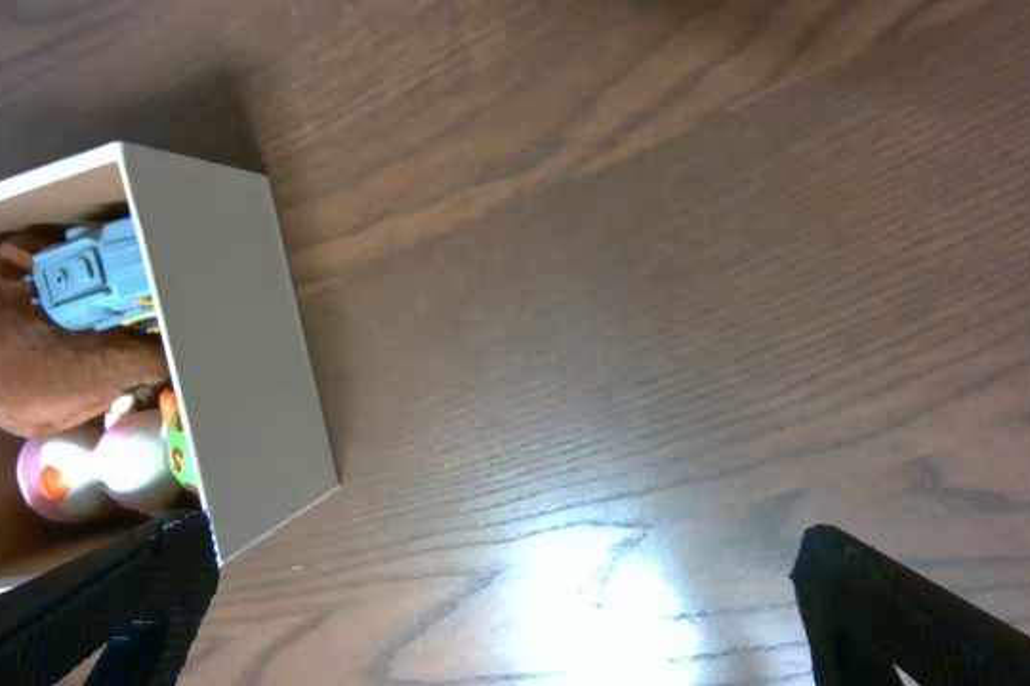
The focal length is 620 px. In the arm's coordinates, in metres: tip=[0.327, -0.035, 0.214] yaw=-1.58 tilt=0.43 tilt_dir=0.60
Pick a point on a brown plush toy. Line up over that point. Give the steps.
Brown plush toy: pixel (41, 374)
Going straight down, the gripper lands at: (614, 374)
Offset right in the picture ≈ -0.287 m
Offset up in the picture ≈ -0.004 m
Picture right, in the arm's axes = (cos(yaw), sin(yaw)) = (cos(-1.58), sin(-1.58)) = (-0.009, -1.000)
Picture up, in the arm's axes = (-sin(yaw), cos(yaw)) = (1.000, -0.009)
Move = offset right × picture right + offset up × picture up = -0.287 × (-0.009, -1.000) + (-0.004) × (1.000, -0.009) = (-0.001, 0.287) m
Target = tip + move = (0.327, -0.035) + (-0.001, 0.287) = (0.326, 0.252) m
Length of the move = √((-0.001)² + 0.287²) = 0.287 m
Lined up to begin with (within 0.02 m)? 0.287 ≥ 0.02, so no
